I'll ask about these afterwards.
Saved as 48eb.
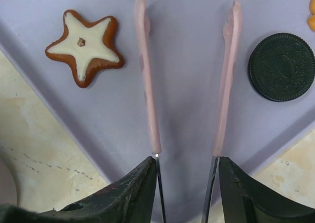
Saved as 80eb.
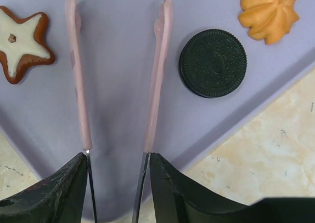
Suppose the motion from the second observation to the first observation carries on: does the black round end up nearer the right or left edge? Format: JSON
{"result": "right"}
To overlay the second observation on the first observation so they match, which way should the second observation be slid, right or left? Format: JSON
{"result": "right"}
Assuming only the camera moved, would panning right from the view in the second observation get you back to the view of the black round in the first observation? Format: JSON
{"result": "no"}
